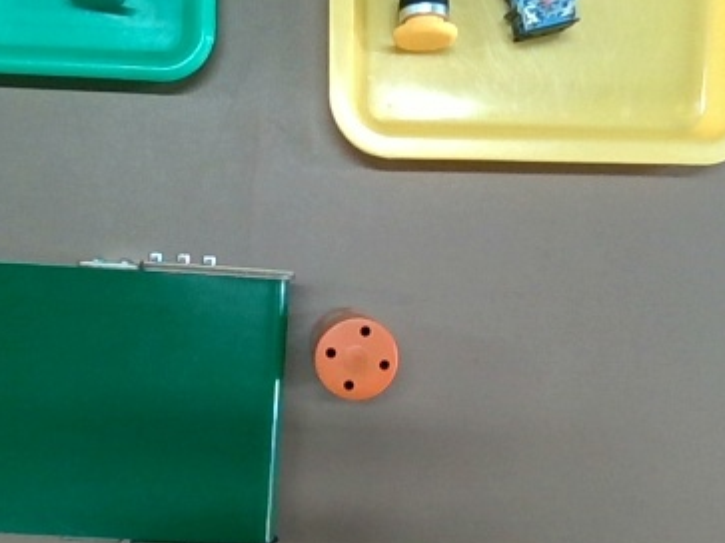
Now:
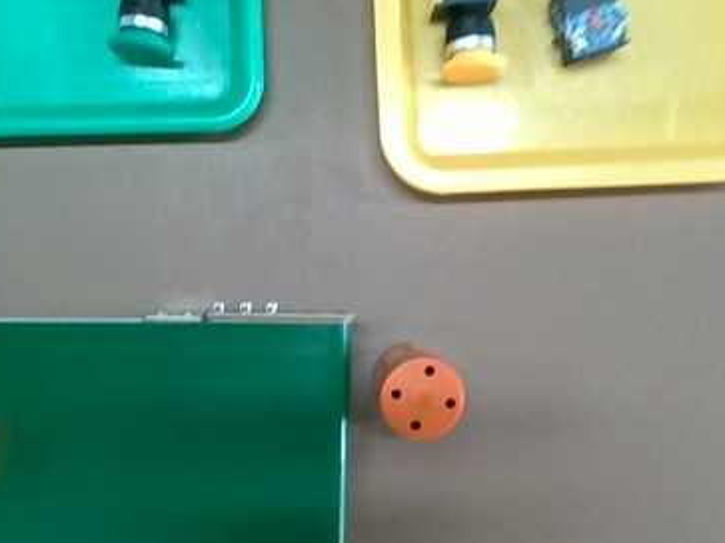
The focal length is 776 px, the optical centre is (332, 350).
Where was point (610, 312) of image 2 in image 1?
[547, 288]
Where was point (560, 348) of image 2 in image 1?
[497, 321]
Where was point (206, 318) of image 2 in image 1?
[143, 267]
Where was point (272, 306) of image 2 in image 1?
[211, 259]
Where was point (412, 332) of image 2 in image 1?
[352, 297]
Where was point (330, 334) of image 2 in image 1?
[268, 289]
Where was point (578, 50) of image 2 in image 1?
[529, 24]
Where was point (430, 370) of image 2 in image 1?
[365, 330]
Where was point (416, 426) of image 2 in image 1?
[349, 386]
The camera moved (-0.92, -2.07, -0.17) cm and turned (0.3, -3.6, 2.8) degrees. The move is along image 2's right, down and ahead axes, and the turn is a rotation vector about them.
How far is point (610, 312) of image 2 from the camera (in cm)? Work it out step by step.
Match in image 1: (547, 288)
Lens distortion: small
With the camera's turn undone = (547, 288) rotated by (-0.3, 3.6, -2.8) degrees = (597, 279)
Parallax in y = 279 - 312 = -33 px
Pixels from centre = 279 - 350 = -71 px
Depth = (focal length * move down - pixels from centre * move ahead) / parallax = (776 * (-2.07) - (-71) * (-0.17)) / (-33) = (-1606.32 - 12.07) / (-33) = -1618.39 / (-33) = 49.0 cm
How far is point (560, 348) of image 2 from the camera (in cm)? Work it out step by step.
Match in image 1: (497, 321)
Lens distortion: small
With the camera's turn undone = (497, 321) rotated by (-0.3, 3.6, -2.8) degrees = (547, 315)
Parallax in y = 315 - 348 = -33 px
Pixels from centre = 315 - 350 = -35 px
Depth = (focal length * move down - pixels from centre * move ahead) / parallax = (776 * (-2.07) - (-35) * (-0.17)) / (-33) = (-1606.32 - 5.95) / (-33) = -1612.27 / (-33) = 48.9 cm
